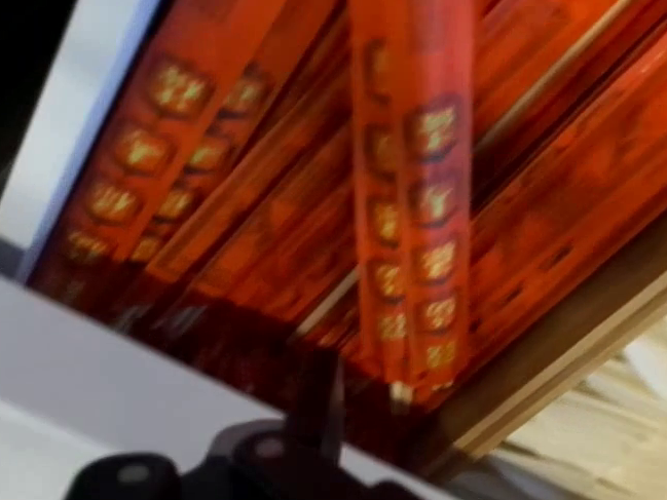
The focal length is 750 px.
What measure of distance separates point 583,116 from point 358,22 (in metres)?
0.080

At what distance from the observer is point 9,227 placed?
0.856ft

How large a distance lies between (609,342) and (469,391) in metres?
0.073

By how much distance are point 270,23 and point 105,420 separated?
0.127 metres

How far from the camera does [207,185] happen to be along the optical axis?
0.284 metres

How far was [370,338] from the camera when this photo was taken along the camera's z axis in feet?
0.987

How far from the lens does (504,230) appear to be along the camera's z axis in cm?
27.7

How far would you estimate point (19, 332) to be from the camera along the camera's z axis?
0.225 m

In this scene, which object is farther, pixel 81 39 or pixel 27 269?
pixel 27 269

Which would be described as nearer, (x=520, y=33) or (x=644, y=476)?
(x=520, y=33)

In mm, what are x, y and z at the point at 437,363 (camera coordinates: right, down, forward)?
(43, 47, 304)

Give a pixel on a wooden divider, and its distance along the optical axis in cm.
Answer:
(610,335), 26.5 cm

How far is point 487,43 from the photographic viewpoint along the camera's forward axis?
23.9cm

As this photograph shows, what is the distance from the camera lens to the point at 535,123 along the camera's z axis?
10.00 inches

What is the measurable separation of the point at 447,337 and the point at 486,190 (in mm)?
63

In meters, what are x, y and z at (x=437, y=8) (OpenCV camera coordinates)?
(0.030, -0.068, 0.215)

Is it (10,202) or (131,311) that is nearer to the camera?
(10,202)

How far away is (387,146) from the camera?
9.53 inches
